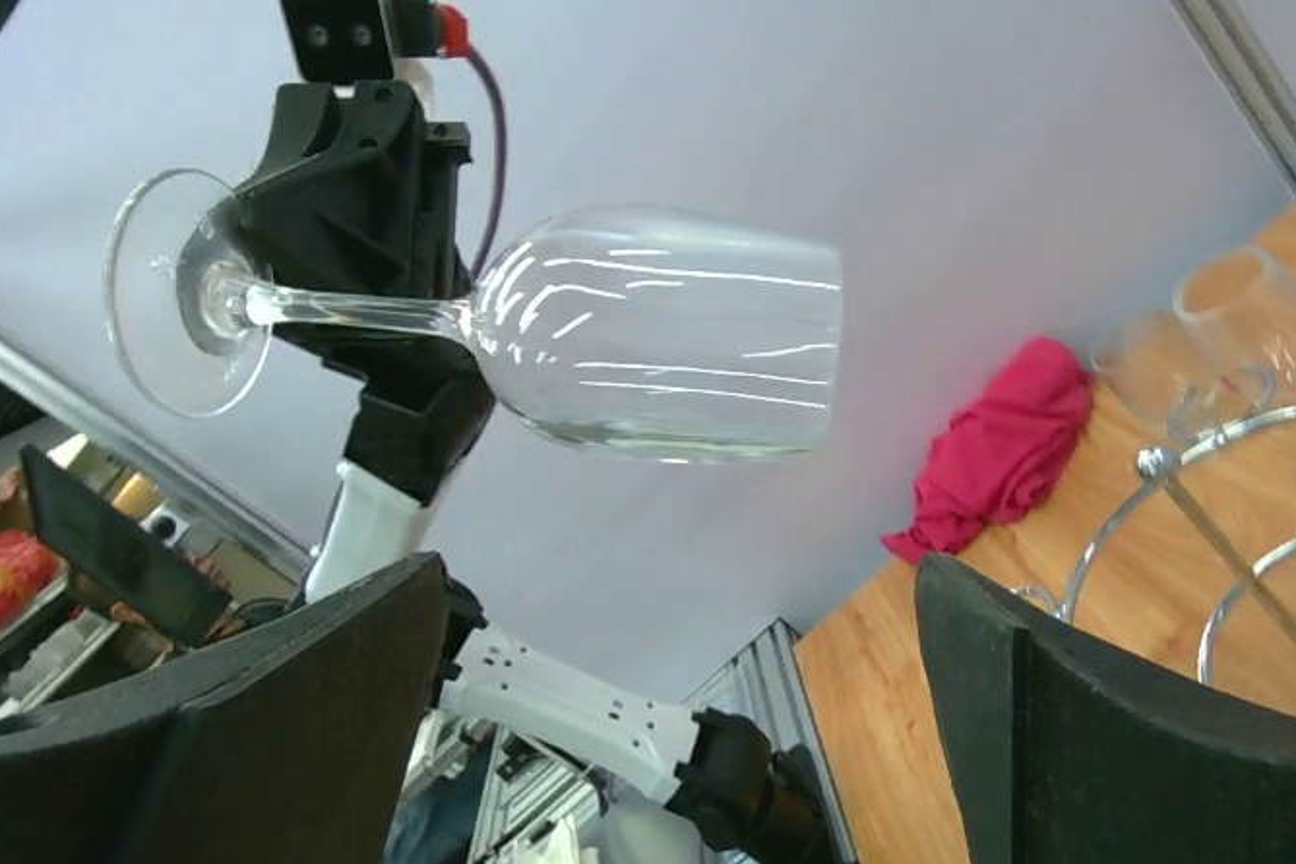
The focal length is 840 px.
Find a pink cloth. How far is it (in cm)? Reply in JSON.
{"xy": [1000, 454], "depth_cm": 80.9}
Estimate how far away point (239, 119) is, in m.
0.741
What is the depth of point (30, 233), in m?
0.763
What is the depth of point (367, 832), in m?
0.116
